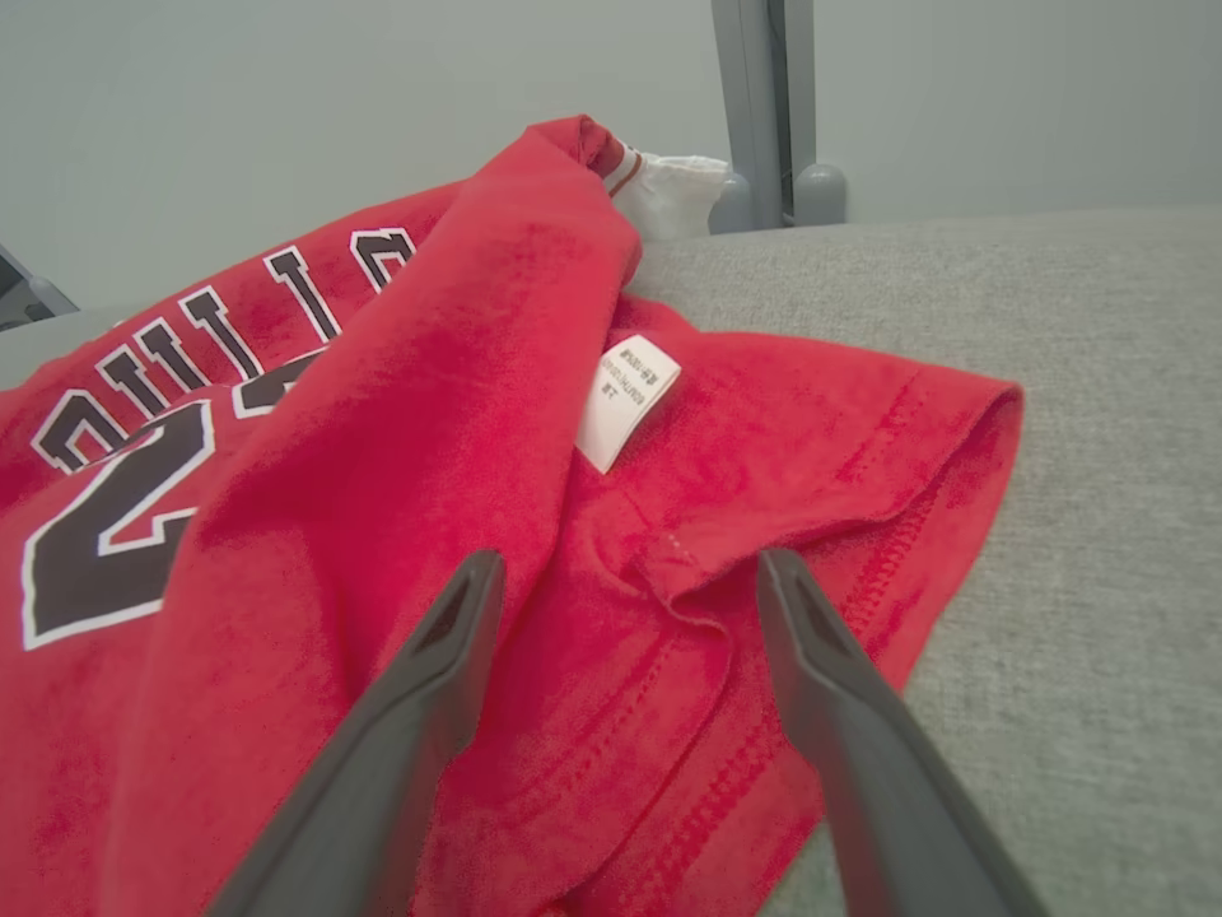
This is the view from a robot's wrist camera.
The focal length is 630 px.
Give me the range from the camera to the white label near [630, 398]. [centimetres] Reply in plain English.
The range from the camera to the white label near [630, 398] is 14 cm.
